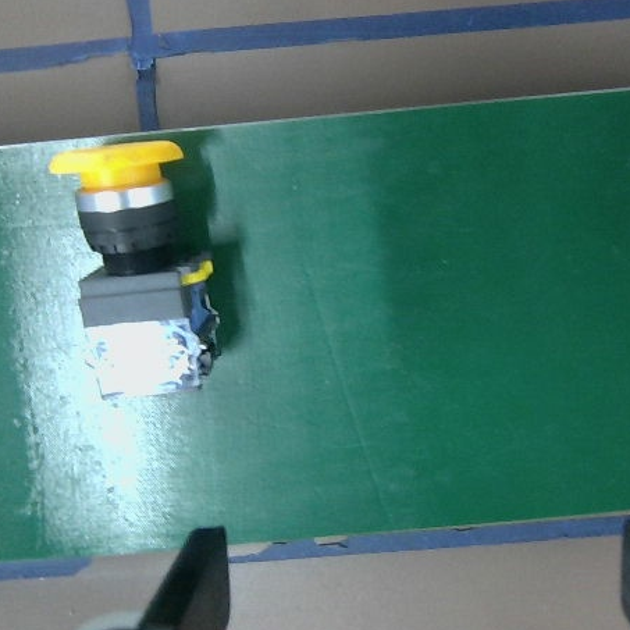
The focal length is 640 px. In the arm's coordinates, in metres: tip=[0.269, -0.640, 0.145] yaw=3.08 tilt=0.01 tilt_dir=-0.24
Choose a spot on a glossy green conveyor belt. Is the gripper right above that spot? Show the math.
Glossy green conveyor belt: at (526, 309)
Going straight down, the gripper lands at: (410, 448)
Offset right in the image ~ 0.041 m
Offset up in the image ~ 0.050 m
Image right, in the arm's axes = (cos(yaw), sin(yaw)) = (cos(3.08), sin(3.08)) = (-0.998, 0.062)
Image up, in the arm's axes = (-sin(yaw), cos(yaw)) = (-0.062, -0.998)
Move = offset right * image right + offset up * image up = 0.041 * (-0.998, 0.062) + 0.050 * (-0.062, -0.998) = (-0.044, -0.047) m
Goal = tip + move = (0.269, -0.640) + (-0.044, -0.047) = (0.225, -0.687) m
Length of the move = sqrt((-0.044)**2 + (-0.047)**2) = 0.064 m
Lined up (within 0.02 m)? 0.064 >= 0.02, so no
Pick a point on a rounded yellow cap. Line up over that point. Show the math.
Rounded yellow cap: at (124, 164)
Going straight down, the gripper lands at: (410, 448)
Offset right in the image ~ -0.091 m
Offset up in the image ~ 0.100 m
Image right, in the arm's axes = (cos(yaw), sin(yaw)) = (cos(3.08), sin(3.08)) = (-0.998, 0.062)
Image up, in the arm's axes = (-sin(yaw), cos(yaw)) = (-0.062, -0.998)
Move = offset right * image right + offset up * image up = -0.091 * (-0.998, 0.062) + 0.100 * (-0.062, -0.998) = (0.085, -0.105) m
Goal = tip + move = (0.269, -0.640) + (0.085, -0.105) = (0.354, -0.745) m
Length of the move = sqrt(0.085**2 + (-0.105)**2) = 0.135 m
Lined up already (within 0.02 m)? 0.135 >= 0.02, so no
